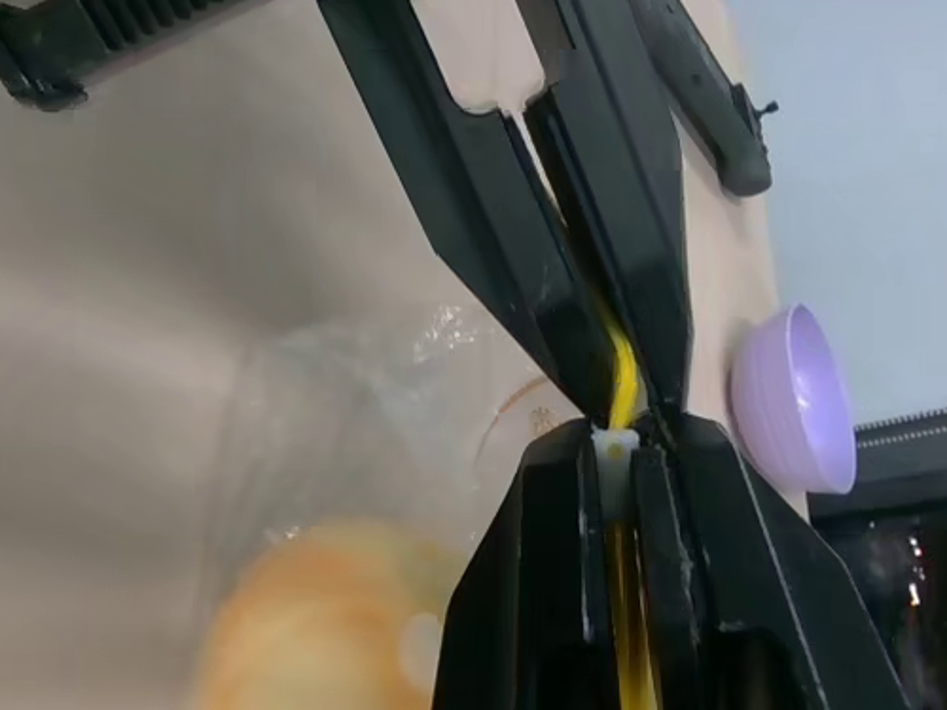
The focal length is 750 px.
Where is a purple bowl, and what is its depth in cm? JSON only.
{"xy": [788, 387], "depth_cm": 46.7}
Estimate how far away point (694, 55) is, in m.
0.50
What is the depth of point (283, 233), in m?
0.21
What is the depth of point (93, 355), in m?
0.17
